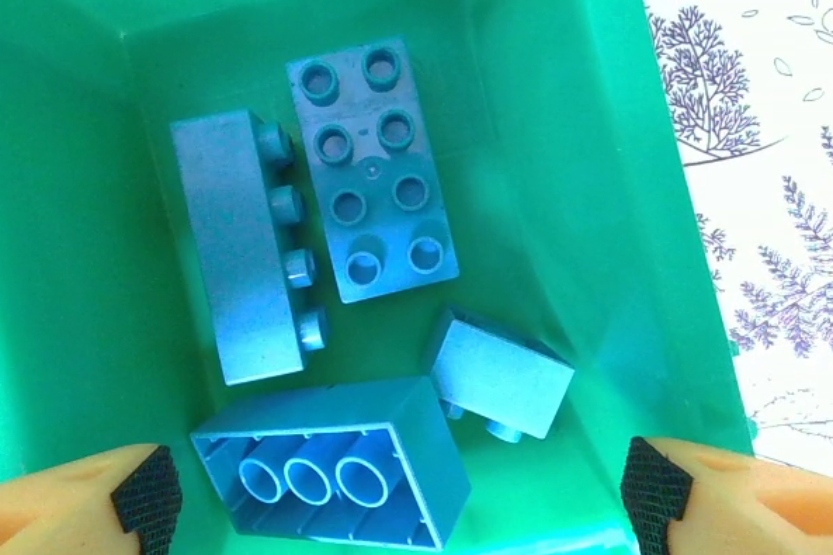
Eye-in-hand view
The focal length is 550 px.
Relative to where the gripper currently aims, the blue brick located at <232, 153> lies 0.04 metres left and 0.04 metres up.
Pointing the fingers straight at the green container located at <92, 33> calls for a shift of 0.08 metres left and 0.06 metres up.
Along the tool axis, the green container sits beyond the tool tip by 0.09 metres.
